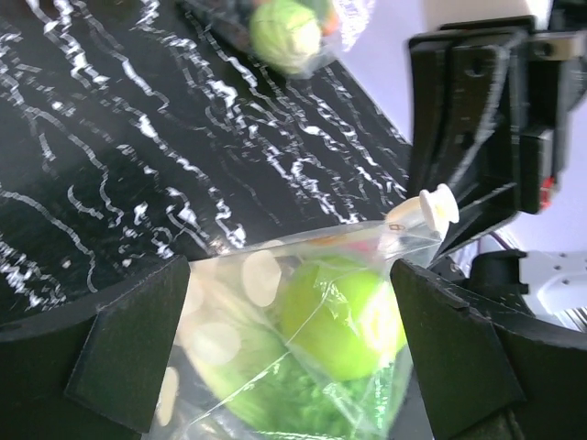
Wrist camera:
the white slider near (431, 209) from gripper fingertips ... 0.077 meters
